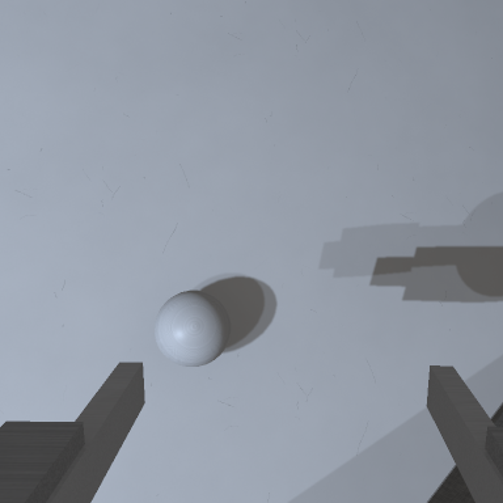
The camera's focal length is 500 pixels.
The fingertips will meet the surface at x=261, y=184 after a gripper-frame move of 0.6 inches left, 1.8 inches up and 6.5 inches forward.
Compared with the fingertips, the surface at x=346, y=157 sits off to the side by 1.5 inches right.
Compared with the fingertips, the ball at x=193, y=328 sits off to the side by 1.8 inches left.
Aiming the end effector at the surface at x=346, y=157 requires, in the camera image, a move up.
Along where the gripper points, the separation between its tips and the ball at x=193, y=328 is 3.4 inches.
From where the picture was taken, the surface at x=346, y=157 is about 12.7 inches away.
